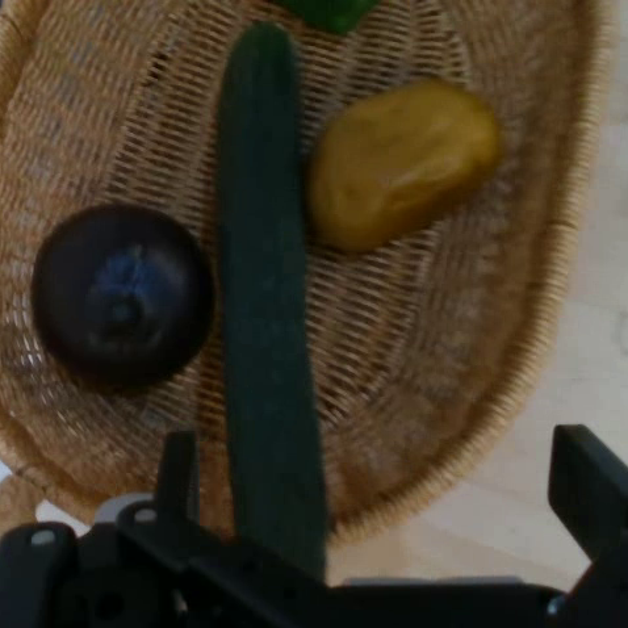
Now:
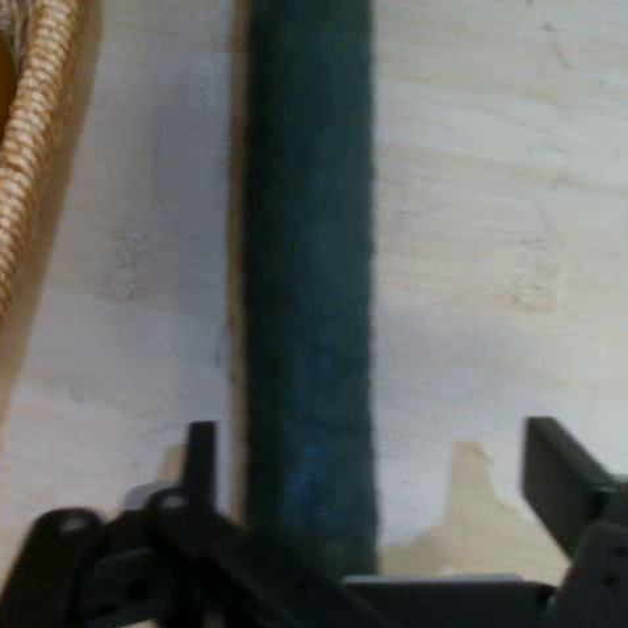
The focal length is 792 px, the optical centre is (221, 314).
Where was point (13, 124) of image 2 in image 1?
[563, 202]
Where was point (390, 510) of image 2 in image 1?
out of view
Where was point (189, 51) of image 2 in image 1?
[596, 121]
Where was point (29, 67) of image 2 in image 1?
[571, 167]
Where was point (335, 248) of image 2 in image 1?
out of view
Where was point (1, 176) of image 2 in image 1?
[558, 233]
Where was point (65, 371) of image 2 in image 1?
hidden
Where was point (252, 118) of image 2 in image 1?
out of view
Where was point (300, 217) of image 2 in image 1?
out of view
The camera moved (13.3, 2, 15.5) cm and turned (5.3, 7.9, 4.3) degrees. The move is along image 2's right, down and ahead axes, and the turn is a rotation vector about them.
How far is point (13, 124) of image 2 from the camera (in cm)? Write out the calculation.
Match in image 1: (563, 202)
Lens distortion: small
Without the rotation = (563, 202) rotated by (-5.3, -7.9, -4.3) degrees = (431, 260)
Disparity in x = 431 - 13 = 418 px
Pixels from centre = 431 - 221 = 210 px
Depth = (focal length * move right - pixels from centre * move ahead) / disparity = (792 * 13.3 - 210 * 15.5) / 418 = (10533.6 - 3255) / 418 = 7278.6 / 418 = 17.4 cm
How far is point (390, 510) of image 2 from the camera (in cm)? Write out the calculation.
Match in image 1: out of view, so can't triangulate
Depth by eye: about 22.1 cm
